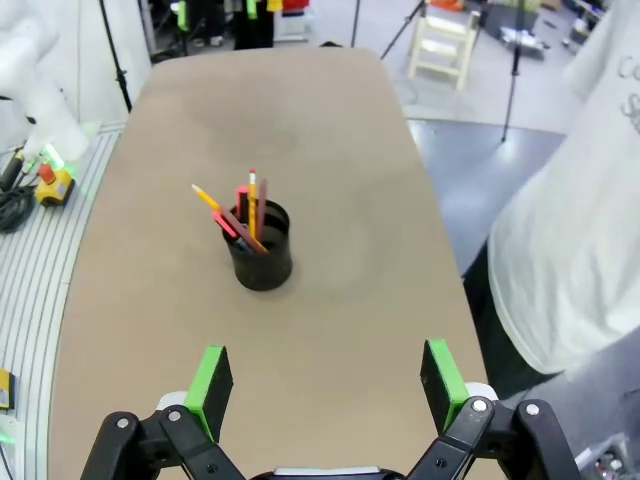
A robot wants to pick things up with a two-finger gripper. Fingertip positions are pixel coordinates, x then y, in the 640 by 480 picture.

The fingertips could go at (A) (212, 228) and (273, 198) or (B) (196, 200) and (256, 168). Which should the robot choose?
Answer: A

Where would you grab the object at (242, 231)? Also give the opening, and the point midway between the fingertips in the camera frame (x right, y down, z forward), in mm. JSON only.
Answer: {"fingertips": [[217, 237], [274, 197]], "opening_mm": 90, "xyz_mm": [-91, -42, 444]}

